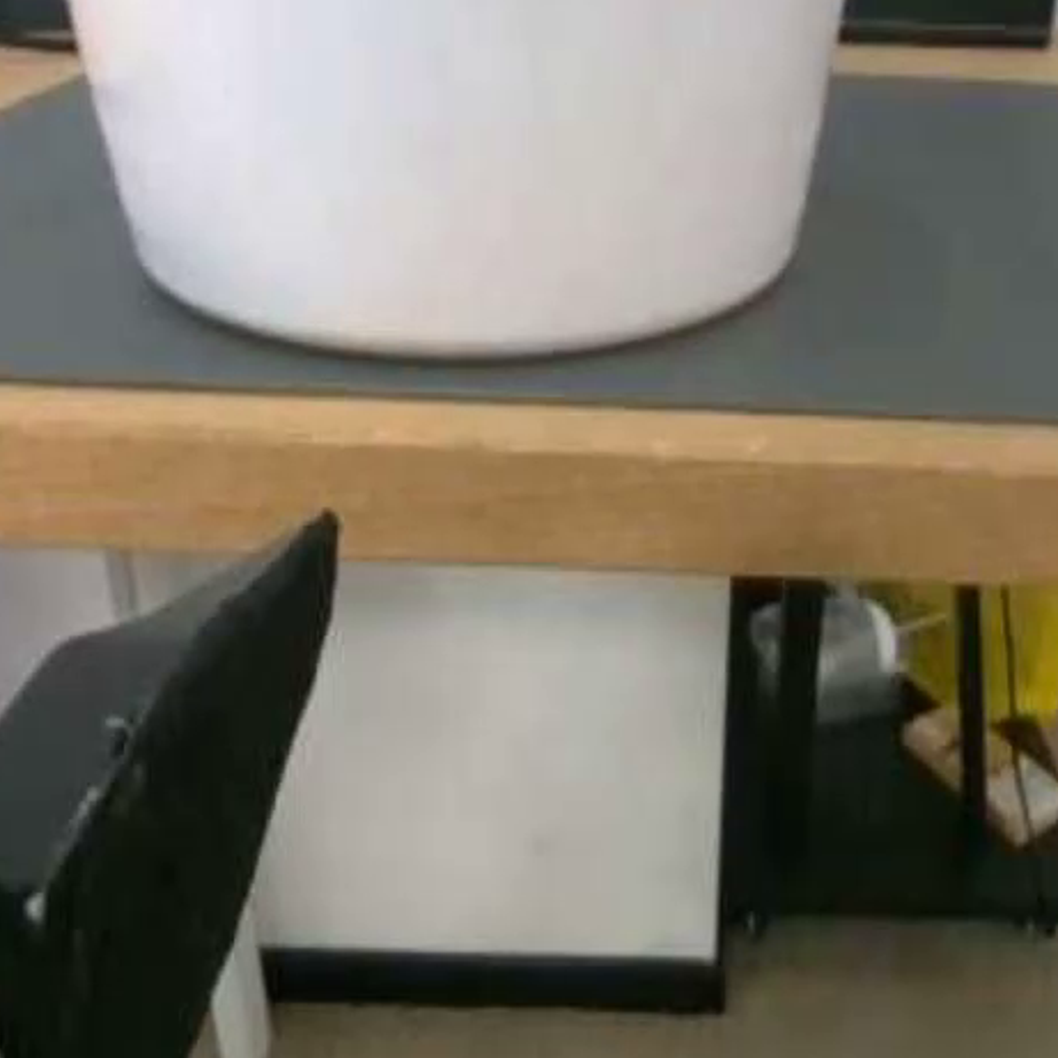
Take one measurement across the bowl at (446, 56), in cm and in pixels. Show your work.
Real size: about 19.0 cm
Edges: (81, 56), (831, 56)
Size in pixels = 831 - 81 = 750 px
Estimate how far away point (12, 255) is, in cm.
32.8
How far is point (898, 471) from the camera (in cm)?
25.0
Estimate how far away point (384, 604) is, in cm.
106.7
